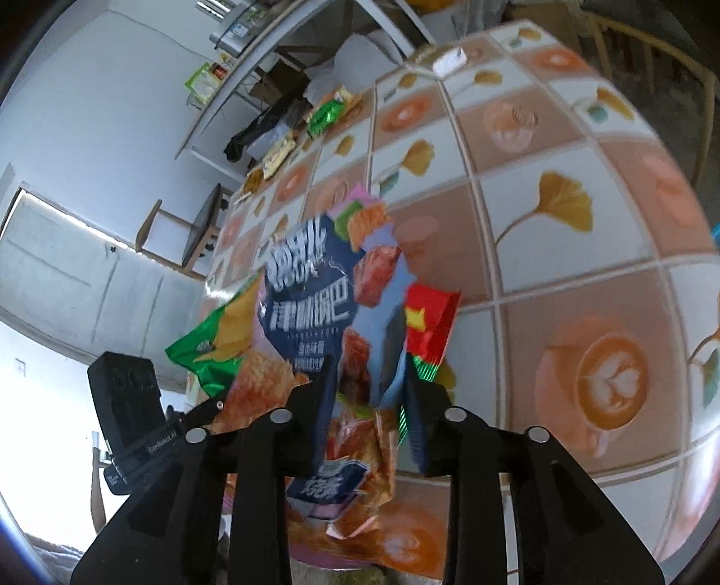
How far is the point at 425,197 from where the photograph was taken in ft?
0.644

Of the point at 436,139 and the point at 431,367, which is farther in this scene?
the point at 436,139

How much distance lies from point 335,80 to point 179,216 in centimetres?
128.6

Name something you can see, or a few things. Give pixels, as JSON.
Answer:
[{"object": "green bag", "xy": [216, 341]}, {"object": "pink bag", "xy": [311, 306]}, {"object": "shelf", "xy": [245, 61]}]

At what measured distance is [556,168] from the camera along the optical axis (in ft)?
0.438

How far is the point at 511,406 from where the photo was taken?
11.1cm

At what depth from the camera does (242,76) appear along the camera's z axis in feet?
2.299

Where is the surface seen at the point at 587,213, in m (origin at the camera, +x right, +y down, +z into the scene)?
(0.123, -0.046, 0.114)

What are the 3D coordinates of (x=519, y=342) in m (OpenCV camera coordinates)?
(0.074, 0.022, 0.121)

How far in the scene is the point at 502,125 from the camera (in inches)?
6.75

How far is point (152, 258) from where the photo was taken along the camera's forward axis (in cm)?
118.0

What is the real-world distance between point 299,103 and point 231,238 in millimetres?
1120

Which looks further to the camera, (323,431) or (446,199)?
(446,199)

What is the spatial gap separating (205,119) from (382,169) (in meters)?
1.201

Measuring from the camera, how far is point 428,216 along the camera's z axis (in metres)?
0.188

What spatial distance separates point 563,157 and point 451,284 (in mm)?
118

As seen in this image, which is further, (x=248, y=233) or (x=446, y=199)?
(x=248, y=233)

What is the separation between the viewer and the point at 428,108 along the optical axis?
23.9cm
